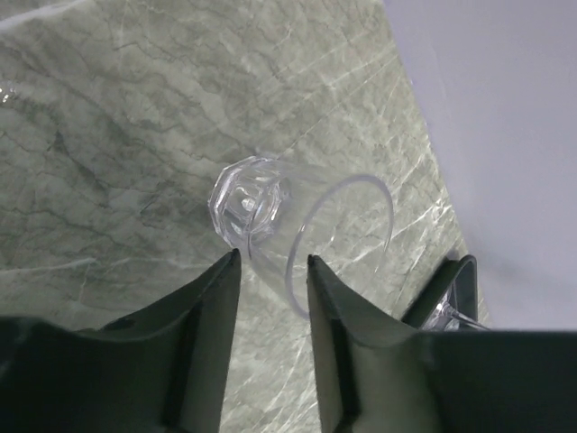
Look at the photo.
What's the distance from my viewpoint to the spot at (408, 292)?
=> The camera is 386mm from the spot at (408, 292).
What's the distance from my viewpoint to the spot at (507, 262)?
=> The camera is 445mm from the spot at (507, 262).
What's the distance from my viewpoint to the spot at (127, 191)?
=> The camera is 149mm from the spot at (127, 191).
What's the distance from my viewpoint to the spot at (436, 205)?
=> The camera is 362mm from the spot at (436, 205).
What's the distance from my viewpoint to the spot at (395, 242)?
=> The camera is 327mm from the spot at (395, 242).
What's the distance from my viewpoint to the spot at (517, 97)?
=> The camera is 225mm from the spot at (517, 97).
